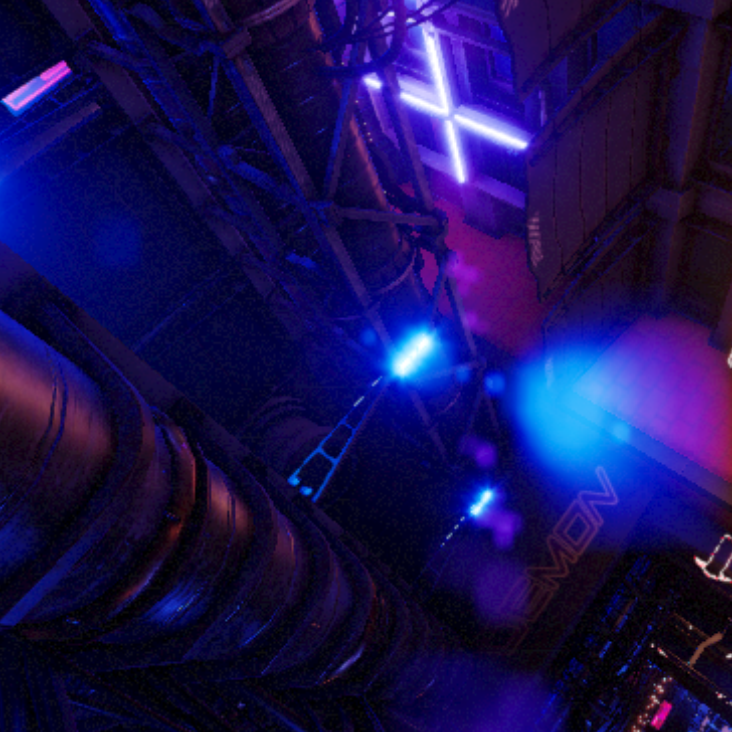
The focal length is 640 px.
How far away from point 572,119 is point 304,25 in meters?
4.86

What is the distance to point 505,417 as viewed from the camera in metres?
20.1

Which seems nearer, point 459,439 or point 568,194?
point 568,194

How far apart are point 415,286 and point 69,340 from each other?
26.8 ft

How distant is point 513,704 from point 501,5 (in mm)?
15246

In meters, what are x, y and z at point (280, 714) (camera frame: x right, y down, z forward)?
(-0.95, 4.17, 7.89)

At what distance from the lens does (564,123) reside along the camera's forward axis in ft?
33.8

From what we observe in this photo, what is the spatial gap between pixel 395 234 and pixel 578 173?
370 centimetres

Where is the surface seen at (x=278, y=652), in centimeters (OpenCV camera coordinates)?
(-86, 302, 698)

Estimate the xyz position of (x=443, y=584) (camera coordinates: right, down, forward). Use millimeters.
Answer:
(2294, 6177, 17967)

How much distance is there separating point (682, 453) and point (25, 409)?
15.5 metres

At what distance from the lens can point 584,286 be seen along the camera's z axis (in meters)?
14.7

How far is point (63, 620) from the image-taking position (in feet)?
15.8

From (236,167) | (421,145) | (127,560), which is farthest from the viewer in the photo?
(421,145)

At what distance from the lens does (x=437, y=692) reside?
45.7ft

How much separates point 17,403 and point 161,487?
4.55 ft

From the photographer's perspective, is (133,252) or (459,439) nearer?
(133,252)

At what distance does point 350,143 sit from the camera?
945cm

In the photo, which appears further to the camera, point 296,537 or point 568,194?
point 568,194

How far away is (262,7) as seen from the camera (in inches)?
293

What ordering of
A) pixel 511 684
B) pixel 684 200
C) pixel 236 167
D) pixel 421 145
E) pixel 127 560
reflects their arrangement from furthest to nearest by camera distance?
pixel 421 145
pixel 511 684
pixel 684 200
pixel 236 167
pixel 127 560

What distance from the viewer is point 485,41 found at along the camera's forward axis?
1421 centimetres

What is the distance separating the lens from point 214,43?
23.9ft
